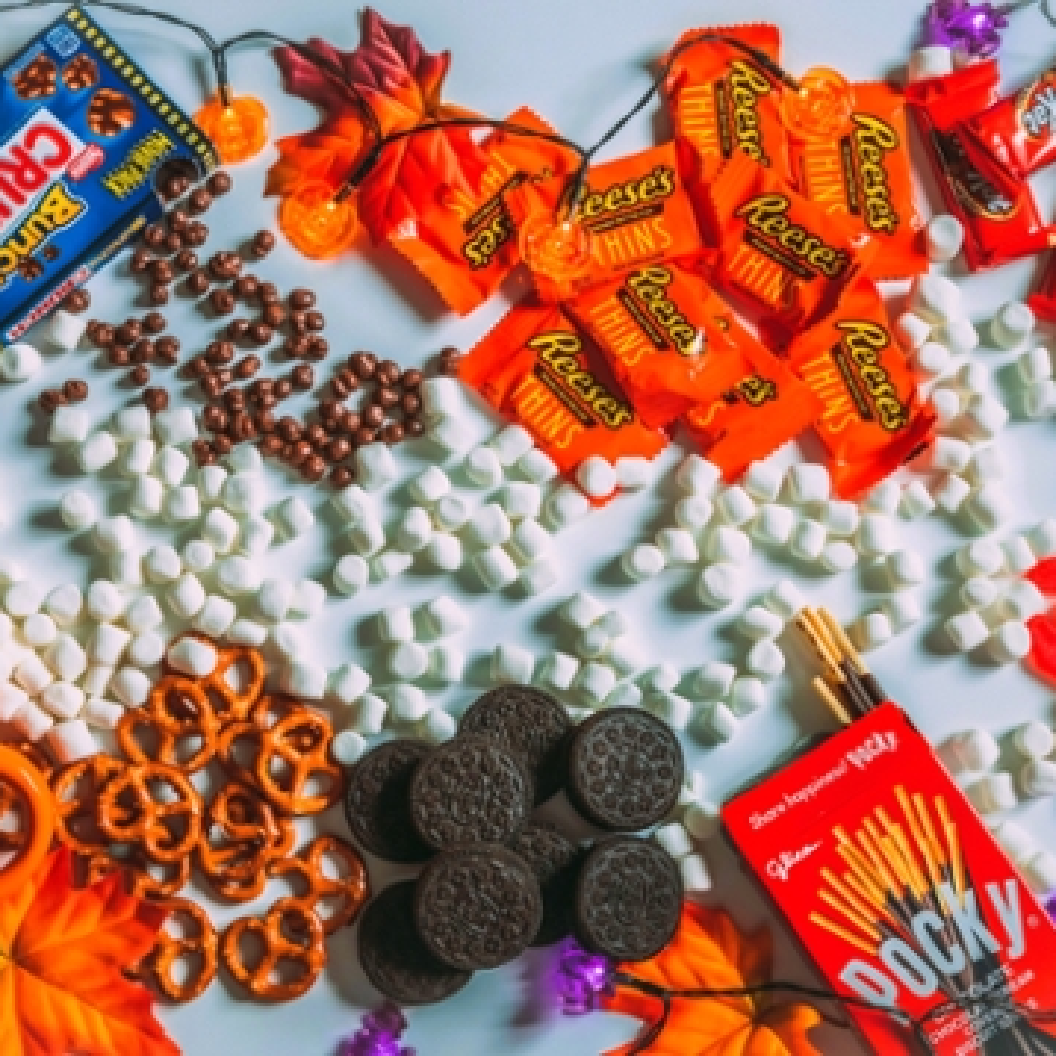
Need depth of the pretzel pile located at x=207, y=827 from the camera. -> ~777 millimeters
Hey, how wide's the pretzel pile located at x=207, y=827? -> ~130 millimeters
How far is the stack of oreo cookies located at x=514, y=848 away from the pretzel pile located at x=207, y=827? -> ~113 millimeters
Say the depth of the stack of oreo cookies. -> ~775 millimeters
